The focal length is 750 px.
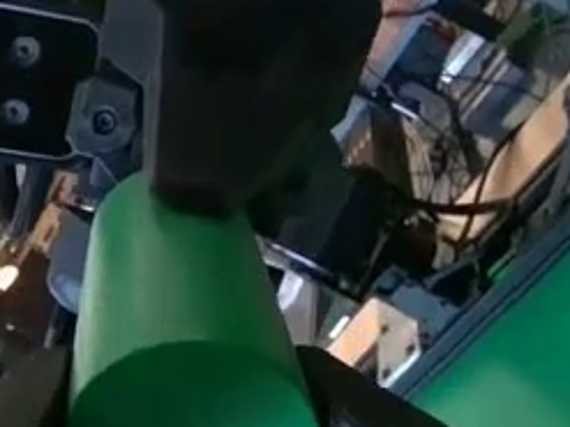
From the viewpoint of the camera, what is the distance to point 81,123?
0.653 ft

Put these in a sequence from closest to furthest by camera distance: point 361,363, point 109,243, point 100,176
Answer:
point 109,243 < point 100,176 < point 361,363

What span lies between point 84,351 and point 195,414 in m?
0.016

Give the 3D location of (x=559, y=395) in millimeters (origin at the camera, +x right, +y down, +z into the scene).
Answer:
(145, 100, 444)

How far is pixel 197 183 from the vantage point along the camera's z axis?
0.392ft

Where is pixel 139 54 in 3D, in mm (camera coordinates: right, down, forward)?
(-31, -33, 157)

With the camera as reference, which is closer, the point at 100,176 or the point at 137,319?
the point at 137,319

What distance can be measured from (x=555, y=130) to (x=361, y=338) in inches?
9.30

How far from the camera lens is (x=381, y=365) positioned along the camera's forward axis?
2.009 ft

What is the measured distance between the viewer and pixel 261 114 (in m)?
0.142

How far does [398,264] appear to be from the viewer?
547 millimetres

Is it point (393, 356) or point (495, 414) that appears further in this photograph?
point (393, 356)

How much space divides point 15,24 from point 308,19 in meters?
0.085

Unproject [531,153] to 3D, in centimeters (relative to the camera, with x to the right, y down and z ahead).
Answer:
(17.3, -4.2, 59.9)

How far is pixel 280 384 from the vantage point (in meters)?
0.086

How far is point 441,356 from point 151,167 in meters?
0.475

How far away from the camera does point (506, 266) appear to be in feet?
1.746

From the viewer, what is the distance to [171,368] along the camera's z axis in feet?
0.271

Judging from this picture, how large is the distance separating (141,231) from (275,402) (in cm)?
3.6

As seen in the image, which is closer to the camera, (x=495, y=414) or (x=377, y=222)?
(x=495, y=414)

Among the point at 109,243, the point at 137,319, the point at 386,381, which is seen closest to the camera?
the point at 137,319

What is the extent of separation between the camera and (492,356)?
1.711 ft

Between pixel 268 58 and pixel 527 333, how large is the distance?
388mm
